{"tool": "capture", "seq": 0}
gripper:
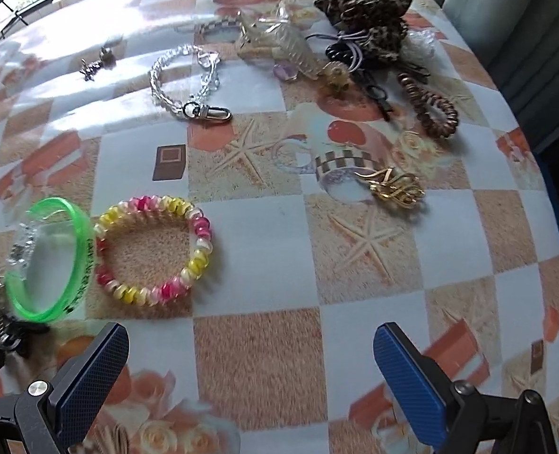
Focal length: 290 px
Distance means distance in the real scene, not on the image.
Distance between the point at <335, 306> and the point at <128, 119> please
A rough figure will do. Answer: 187 millimetres
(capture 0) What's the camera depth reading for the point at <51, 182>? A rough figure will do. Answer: 160 millimetres
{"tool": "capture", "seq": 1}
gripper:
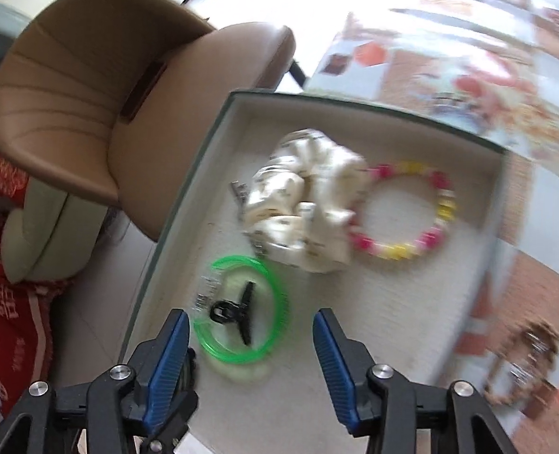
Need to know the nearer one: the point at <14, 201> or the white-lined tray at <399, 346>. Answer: the white-lined tray at <399, 346>
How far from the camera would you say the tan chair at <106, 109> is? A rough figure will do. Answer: 630 millimetres
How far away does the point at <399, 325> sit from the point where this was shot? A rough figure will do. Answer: 158 millimetres
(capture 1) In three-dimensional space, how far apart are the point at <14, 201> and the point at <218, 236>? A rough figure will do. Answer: 1475 millimetres
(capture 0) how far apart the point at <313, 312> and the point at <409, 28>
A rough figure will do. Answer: 317 millimetres
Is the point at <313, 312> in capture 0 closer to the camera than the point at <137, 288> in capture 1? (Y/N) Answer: Y
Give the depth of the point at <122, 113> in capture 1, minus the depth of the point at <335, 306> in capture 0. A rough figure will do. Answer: 459 millimetres
